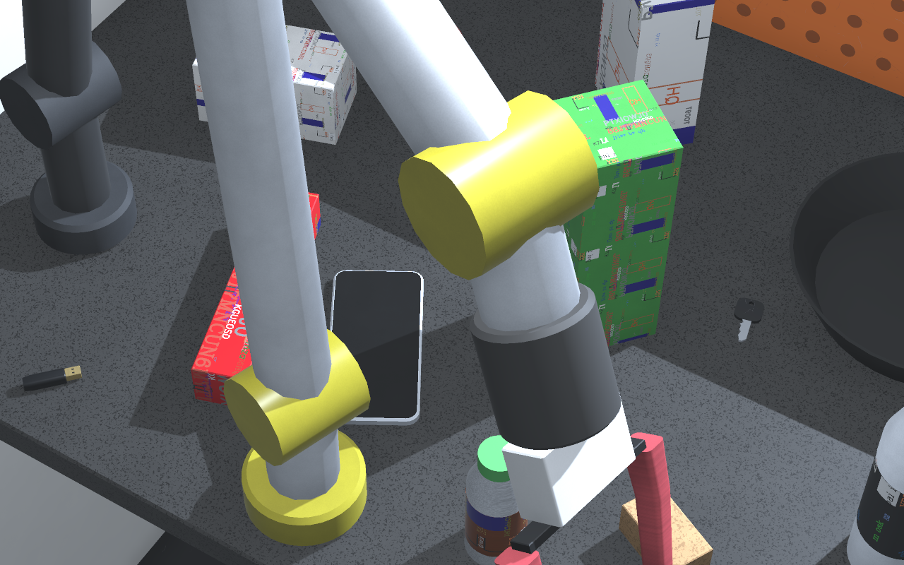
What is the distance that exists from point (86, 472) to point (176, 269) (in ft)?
0.67

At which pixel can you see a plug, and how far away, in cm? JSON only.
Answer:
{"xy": [51, 378], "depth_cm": 142.3}

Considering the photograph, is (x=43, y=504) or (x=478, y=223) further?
(x=43, y=504)

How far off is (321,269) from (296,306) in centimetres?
33.7

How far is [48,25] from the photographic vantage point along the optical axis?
133.1 cm

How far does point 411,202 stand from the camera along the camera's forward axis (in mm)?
934

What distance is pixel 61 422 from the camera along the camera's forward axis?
4.619 feet

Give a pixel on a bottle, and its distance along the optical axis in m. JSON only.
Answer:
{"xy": [490, 505], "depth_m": 1.269}

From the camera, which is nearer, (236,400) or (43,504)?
(236,400)

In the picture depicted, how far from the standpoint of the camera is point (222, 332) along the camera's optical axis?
1.42m

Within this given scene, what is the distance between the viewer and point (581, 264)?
1371 mm

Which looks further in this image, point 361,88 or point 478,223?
point 361,88

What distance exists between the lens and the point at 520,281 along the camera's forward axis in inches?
36.44

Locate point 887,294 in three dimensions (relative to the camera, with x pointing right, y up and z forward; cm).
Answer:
(35.2, -1.0, 149.5)

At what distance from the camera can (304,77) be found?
1562 mm

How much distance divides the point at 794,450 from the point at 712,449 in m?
0.06

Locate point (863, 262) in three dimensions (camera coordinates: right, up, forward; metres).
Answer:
(0.338, 0.017, 1.517)

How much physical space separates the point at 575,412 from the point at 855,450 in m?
0.51

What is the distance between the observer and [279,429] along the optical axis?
1.23 metres
